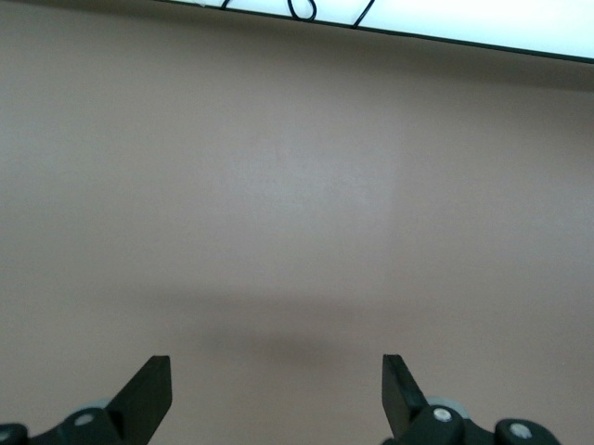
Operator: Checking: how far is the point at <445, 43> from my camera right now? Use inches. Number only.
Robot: 23.2
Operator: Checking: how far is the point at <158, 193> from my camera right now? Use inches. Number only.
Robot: 22.5
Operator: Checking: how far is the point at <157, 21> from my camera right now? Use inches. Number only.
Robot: 22.5
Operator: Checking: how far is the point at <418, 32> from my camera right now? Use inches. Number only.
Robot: 23.0
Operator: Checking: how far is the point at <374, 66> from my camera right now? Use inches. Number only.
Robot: 23.0
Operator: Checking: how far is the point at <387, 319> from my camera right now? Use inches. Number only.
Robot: 23.0
